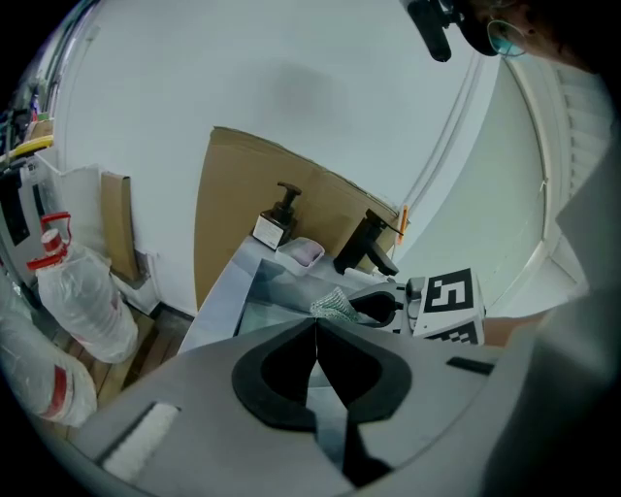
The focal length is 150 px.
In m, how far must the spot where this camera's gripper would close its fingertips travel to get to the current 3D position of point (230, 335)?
0.121

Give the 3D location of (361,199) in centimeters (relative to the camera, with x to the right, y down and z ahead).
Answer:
(13.3, -12.8, 37.4)

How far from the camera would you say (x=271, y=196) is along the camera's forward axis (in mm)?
363

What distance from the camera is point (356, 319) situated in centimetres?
22.4

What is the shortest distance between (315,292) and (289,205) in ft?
0.686

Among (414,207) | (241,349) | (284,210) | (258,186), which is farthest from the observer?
(414,207)

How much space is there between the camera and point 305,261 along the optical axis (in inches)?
11.68

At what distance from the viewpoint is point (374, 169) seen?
0.358m

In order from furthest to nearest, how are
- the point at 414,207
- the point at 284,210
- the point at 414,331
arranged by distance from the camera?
the point at 414,207, the point at 284,210, the point at 414,331

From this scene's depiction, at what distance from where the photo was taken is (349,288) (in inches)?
13.39

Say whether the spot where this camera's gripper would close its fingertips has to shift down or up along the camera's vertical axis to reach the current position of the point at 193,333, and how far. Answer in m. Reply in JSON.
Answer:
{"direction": "down", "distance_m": 0.044}

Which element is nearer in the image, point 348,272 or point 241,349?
point 241,349

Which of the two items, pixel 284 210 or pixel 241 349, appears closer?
pixel 241 349

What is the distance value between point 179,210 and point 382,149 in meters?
0.645

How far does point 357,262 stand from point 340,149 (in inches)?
11.56

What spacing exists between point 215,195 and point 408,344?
1.565 feet

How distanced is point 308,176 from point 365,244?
0.704 feet

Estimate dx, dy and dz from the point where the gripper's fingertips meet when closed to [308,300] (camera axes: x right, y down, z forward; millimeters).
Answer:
(-18, 81, 245)

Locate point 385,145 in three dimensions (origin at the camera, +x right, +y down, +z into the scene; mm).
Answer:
(199, -275, 325)

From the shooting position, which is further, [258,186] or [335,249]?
[335,249]

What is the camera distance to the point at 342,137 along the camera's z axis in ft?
1.034

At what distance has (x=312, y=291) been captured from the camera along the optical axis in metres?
0.338

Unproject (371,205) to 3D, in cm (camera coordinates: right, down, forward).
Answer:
(16.4, -11.5, 38.2)

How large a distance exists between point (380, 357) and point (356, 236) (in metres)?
0.307

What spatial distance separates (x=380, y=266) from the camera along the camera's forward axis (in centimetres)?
24.2

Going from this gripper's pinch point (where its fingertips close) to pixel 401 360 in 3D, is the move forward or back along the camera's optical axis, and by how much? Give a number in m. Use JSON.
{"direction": "back", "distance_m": 0.061}

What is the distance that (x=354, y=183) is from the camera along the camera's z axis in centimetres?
35.5
